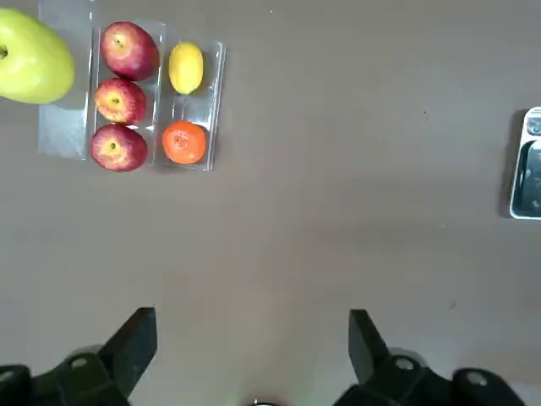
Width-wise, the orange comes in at seven centimetres.
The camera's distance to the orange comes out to fifty-six centimetres.
